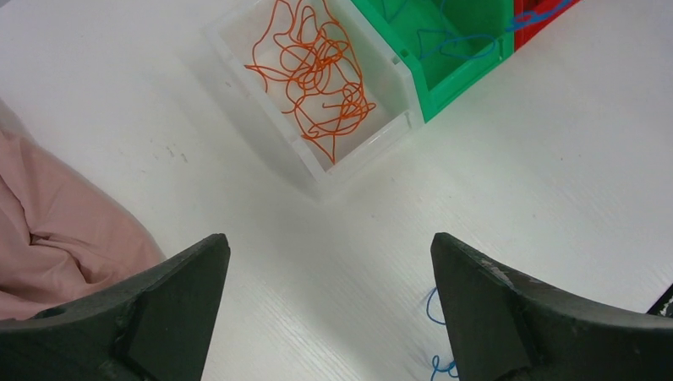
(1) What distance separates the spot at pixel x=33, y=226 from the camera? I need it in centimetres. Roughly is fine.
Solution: 33 cm
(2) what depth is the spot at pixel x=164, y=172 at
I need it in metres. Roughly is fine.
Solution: 0.37 m
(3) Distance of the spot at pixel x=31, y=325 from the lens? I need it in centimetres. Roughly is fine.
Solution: 6 cm
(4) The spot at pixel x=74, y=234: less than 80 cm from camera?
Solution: yep
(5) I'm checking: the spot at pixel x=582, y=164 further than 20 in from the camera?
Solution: nope
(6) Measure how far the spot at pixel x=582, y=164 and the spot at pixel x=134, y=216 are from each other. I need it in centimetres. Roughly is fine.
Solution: 47 cm
